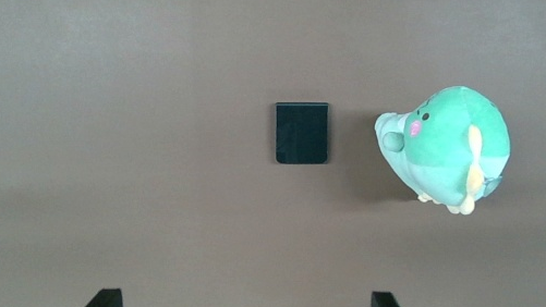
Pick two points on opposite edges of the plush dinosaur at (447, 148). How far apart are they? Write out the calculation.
Physical size ≈ 12.1 cm
Edge pixels: (428, 100), (472, 209)
Apparent size = √((472 − 428)² + (209 − 100)²) = 118 px
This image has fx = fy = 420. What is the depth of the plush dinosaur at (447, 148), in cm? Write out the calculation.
Distance = focal length × physical size ÷ apparent size = 420 × 12.1 ÷ 118 = 43.1 cm
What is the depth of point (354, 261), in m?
0.621
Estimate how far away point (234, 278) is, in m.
0.628
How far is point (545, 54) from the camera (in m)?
0.571
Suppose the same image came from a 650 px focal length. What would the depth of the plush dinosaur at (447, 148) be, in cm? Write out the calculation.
Distance = focal length × physical size ÷ apparent size = 650 × 12.1 ÷ 118 = 66.7 cm
